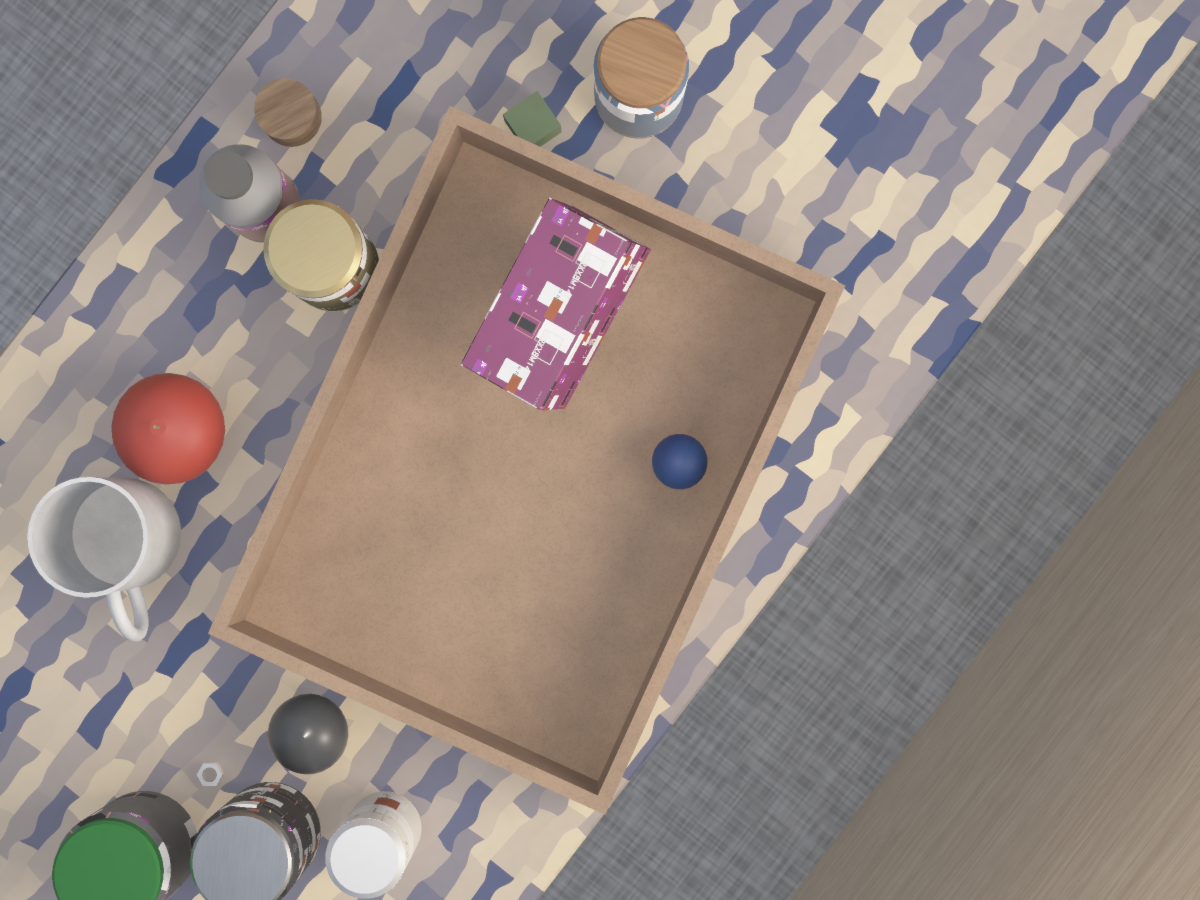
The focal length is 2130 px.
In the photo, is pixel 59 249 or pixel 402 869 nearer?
pixel 402 869

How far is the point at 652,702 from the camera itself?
146.5 cm

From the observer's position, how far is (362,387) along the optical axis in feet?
5.055

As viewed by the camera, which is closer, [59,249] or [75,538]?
[75,538]

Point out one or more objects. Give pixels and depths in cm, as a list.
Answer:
- nut [203,777]: 153.3 cm
- can [320,255]: 142.3 cm

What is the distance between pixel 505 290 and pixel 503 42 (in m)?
0.232

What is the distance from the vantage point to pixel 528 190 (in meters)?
1.543

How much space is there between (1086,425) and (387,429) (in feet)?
3.840

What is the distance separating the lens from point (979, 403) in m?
2.466

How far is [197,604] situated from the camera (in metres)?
1.541

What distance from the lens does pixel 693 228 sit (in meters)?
1.470

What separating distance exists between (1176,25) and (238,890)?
2.954 feet

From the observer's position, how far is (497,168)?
1.543 metres

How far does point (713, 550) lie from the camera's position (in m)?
1.466

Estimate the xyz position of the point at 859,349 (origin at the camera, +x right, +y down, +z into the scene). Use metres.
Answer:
(0.188, -0.073, 1.544)

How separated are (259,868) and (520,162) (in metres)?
0.521

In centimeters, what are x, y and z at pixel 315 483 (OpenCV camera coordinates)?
(-20.6, 2.4, 153.9)

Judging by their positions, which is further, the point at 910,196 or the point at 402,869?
the point at 910,196
